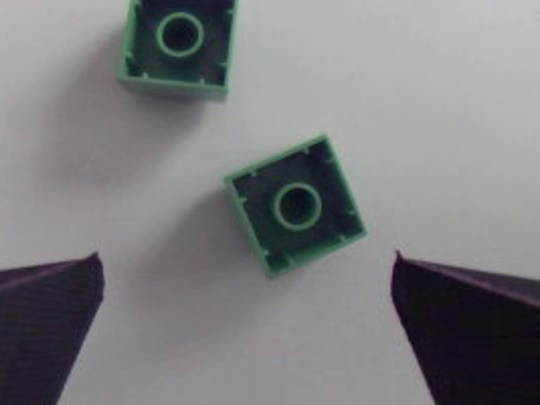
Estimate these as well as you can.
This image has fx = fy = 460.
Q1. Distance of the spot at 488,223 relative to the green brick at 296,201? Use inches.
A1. 3.2

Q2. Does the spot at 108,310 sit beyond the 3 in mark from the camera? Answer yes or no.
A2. Yes.

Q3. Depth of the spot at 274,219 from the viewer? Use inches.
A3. 5.2

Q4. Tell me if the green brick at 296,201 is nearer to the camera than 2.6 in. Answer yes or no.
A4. No.

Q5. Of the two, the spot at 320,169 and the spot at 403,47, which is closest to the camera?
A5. spot at 320,169

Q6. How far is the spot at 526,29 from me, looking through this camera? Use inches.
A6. 6.3

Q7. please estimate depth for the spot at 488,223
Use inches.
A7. 6.3

